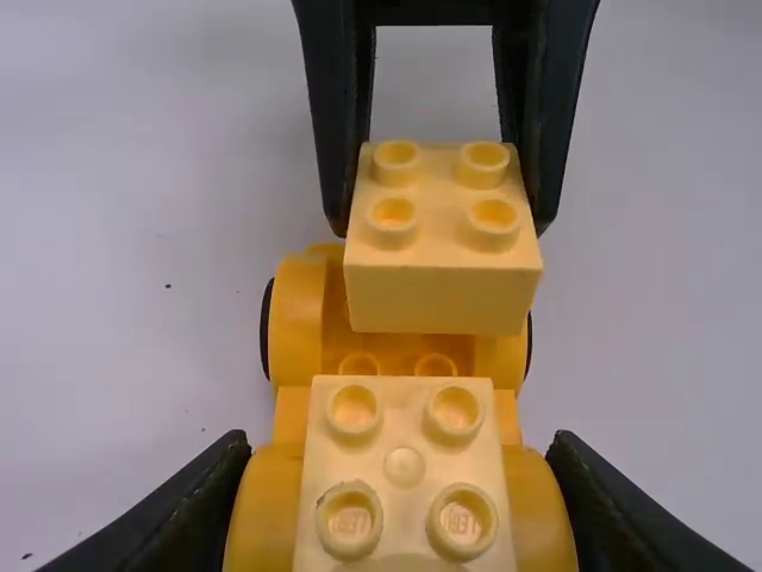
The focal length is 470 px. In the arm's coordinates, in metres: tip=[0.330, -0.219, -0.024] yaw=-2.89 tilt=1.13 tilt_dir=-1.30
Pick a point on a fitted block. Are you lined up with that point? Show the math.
Fitted block: at (406, 471)
Spot straight below the gripper: (393, 459)
Offset right in the picture ≈ 0.003 m
Offset up in the picture ≈ -0.010 m
Picture right, in the arm's axes = (cos(yaw), sin(yaw)) = (cos(-2.89), sin(-2.89)) = (-0.969, -0.249)
Picture up, in the arm's axes = (-sin(yaw), cos(yaw)) = (0.249, -0.969)
Move = offset right · picture right + offset up · picture up = 0.003 · (-0.969, -0.249) + (-0.010) · (0.249, -0.969) = (-0.005, 0.009) m
Goal = tip + move = (0.330, -0.219) + (-0.005, 0.009) = (0.325, -0.210) m
Length of the move = √((-0.005)² + 0.009²) = 0.010 m
Lined up (within 0.02 m)? 0.010 < 0.02, so yes
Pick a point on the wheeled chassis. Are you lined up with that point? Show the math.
Wheeled chassis: at (393, 350)
Spot straight below the gripper: (393, 459)
Offset right in the picture ≈ 0.001 m
Offset up in the picture ≈ 0.023 m
Picture right, in the arm's axes = (cos(yaw), sin(yaw)) = (cos(-2.89), sin(-2.89)) = (-0.969, -0.249)
Picture up, in the arm's axes = (-sin(yaw), cos(yaw)) = (0.249, -0.969)
Move = offset right · picture right + offset up · picture up = 0.001 · (-0.969, -0.249) + 0.023 · (0.249, -0.969) = (0.005, -0.023) m
Goal = tip + move = (0.330, -0.219) + (0.005, -0.023) = (0.335, -0.242) m
Length of the move = √(0.005² + (-0.023)²) = 0.024 m
Lined up (within 0.02 m)? 0.024 ≥ 0.02, so no
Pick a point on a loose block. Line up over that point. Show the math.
Loose block: at (442, 246)
Spot straight below the gripper: (393, 459)
Offset right in the picture ≈ 0.009 m
Offset up in the picture ≈ 0.022 m
Picture right, in the arm's axes = (cos(yaw), sin(yaw)) = (cos(-2.89), sin(-2.89)) = (-0.969, -0.249)
Picture up, in the arm's axes = (-sin(yaw), cos(yaw)) = (0.249, -0.969)
Move = offset right · picture right + offset up · picture up = 0.009 · (-0.969, -0.249) + 0.022 · (0.249, -0.969) = (-0.003, -0.024) m
Goal = tip + move = (0.330, -0.219) + (-0.003, -0.024) = (0.327, -0.243) m
Length of the move = √((-0.003)² + (-0.024)²) = 0.024 m
Lined up before the move (within 0.02 m)? 0.024 ≥ 0.02, so no
